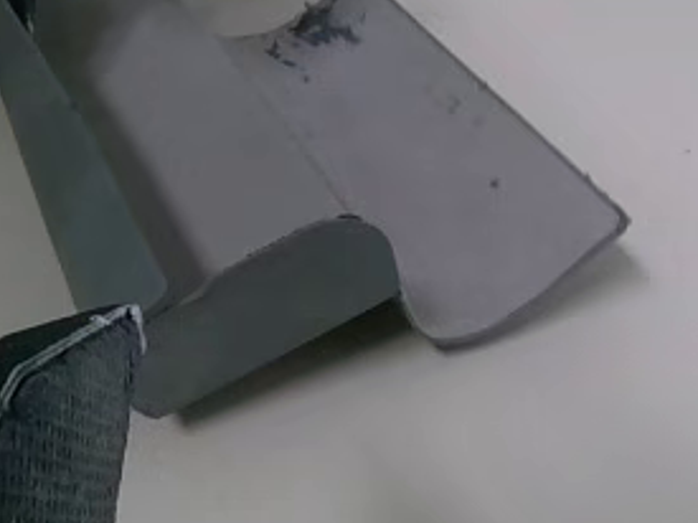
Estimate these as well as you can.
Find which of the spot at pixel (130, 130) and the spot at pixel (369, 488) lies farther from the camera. The spot at pixel (130, 130).
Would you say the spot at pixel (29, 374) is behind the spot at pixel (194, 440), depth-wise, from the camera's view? Nope.
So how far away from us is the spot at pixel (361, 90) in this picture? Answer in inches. Roughly 12 inches.
